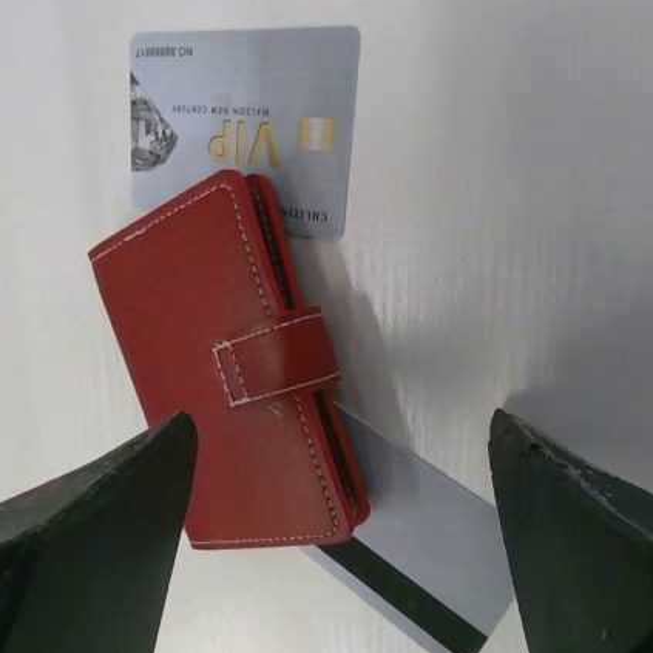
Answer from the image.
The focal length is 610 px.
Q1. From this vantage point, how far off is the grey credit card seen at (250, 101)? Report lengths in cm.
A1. 17.1 cm

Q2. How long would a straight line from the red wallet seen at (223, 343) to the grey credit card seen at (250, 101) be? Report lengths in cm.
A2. 6.9 cm

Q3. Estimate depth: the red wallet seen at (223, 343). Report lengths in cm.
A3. 16.9 cm

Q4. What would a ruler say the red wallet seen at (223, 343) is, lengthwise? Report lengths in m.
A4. 0.104 m

